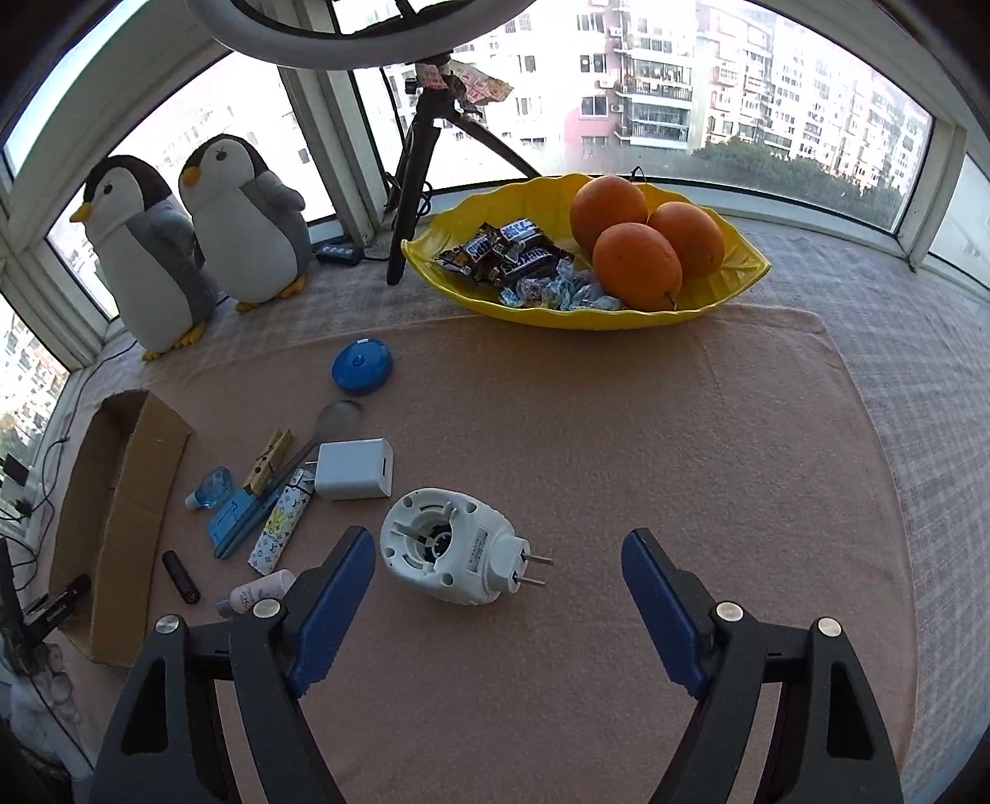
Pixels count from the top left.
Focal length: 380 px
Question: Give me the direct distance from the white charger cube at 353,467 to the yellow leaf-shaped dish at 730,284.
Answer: 0.320m.

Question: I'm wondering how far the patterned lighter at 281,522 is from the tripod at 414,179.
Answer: 0.296m.

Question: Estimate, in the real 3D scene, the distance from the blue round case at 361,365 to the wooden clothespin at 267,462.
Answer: 0.104m.

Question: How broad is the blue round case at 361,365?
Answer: 0.049m.

